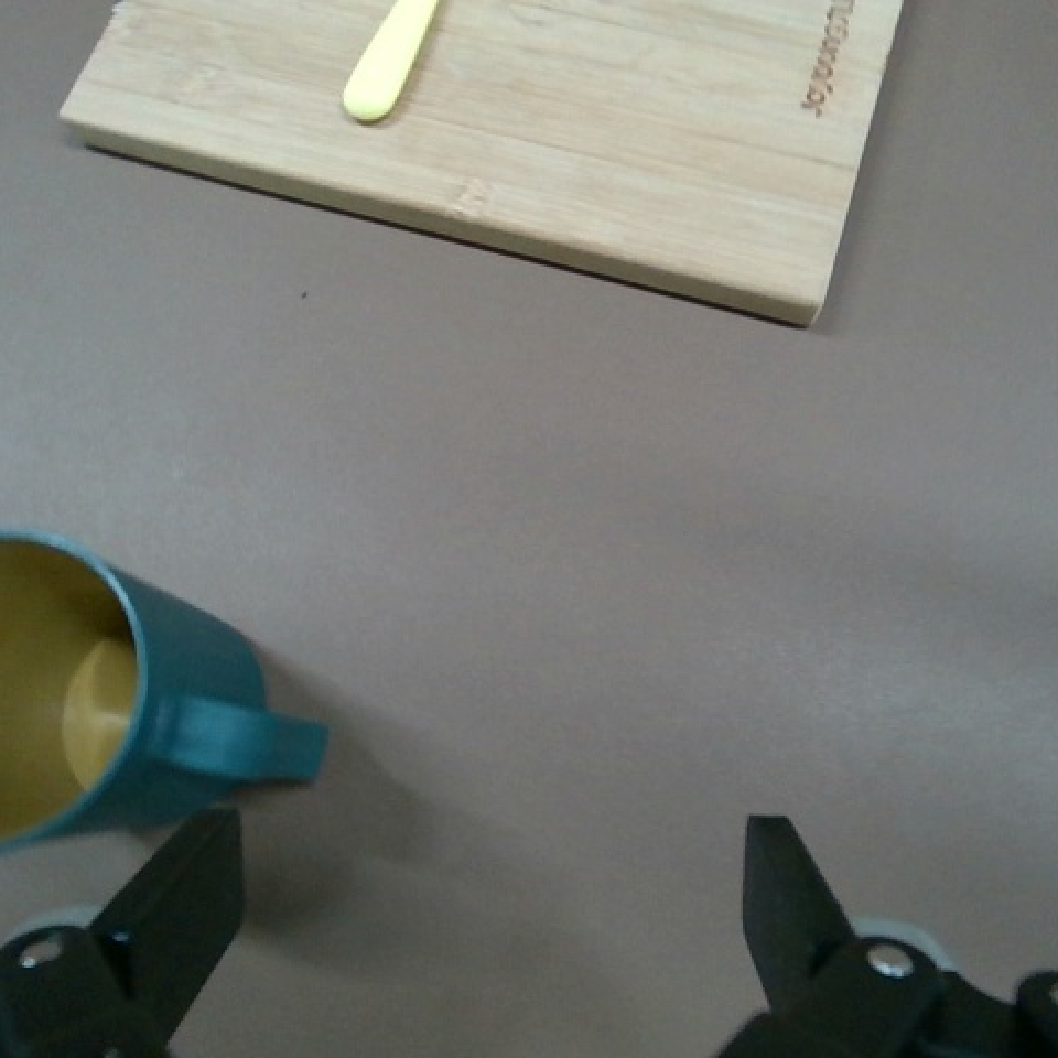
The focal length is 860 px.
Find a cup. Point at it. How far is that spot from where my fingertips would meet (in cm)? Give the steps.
Where the fingertips would meet: at (495, 861), depth ≈ 16.4 cm
Cup: at (29, 695), depth ≈ 28.3 cm
Ahead = object depth - fingertip depth = 28.3 - 16.4 = 11.9 cm
Right of the fingertips ≈ -16.3 cm
Down from the fingertips ≈ -1.0 cm
Distance = sqrt(ahead^2 + right^2 + down^2) = sqrt(11.9^2 + (-16.3)^2 + (-1.0)^2) = 20.2 cm
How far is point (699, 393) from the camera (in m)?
0.330
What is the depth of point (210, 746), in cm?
22.0
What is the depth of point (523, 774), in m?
0.294
